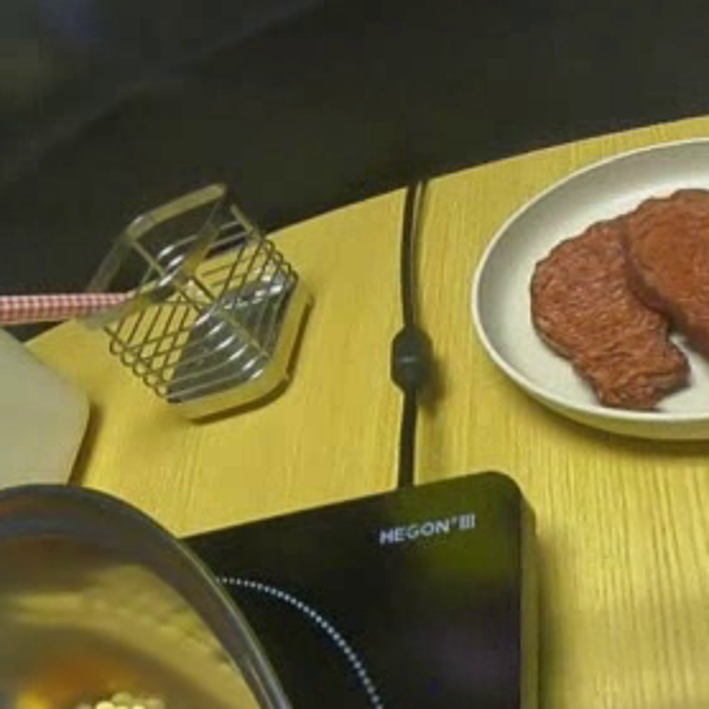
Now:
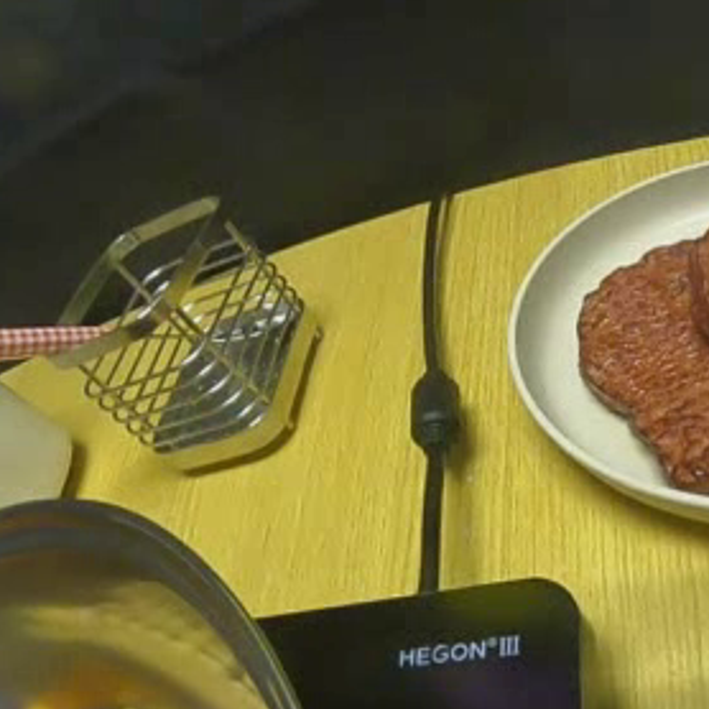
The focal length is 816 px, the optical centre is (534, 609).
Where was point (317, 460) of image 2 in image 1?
[310, 405]
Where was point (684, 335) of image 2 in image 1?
[618, 291]
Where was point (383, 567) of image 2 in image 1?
[367, 487]
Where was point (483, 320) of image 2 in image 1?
[451, 284]
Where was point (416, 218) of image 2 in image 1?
[396, 200]
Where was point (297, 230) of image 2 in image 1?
[292, 212]
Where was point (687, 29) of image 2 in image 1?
[631, 32]
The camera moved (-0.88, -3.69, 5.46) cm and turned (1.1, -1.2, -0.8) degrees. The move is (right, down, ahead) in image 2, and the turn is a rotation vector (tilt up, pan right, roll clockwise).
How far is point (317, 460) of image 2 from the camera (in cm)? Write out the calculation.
Match in image 1: (310, 405)
Lens distortion: too large to triangulate
Depth by eye ≈ 32.3 cm
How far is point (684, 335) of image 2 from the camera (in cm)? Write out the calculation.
Match in image 1: (618, 291)
Lens distortion: too large to triangulate
Depth by eye ≈ 26.9 cm
